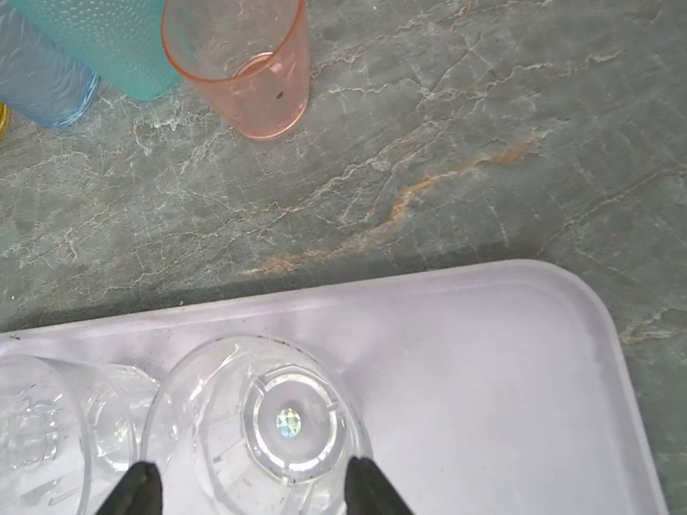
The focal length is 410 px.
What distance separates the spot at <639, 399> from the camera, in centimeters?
about 22.0 cm
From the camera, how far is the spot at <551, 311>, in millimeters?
about 225 mm
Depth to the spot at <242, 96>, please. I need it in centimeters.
about 19.3 cm
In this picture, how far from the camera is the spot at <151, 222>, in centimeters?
about 25.4 cm
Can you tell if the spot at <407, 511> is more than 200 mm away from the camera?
nope
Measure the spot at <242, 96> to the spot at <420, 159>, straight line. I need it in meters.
about 0.109 m
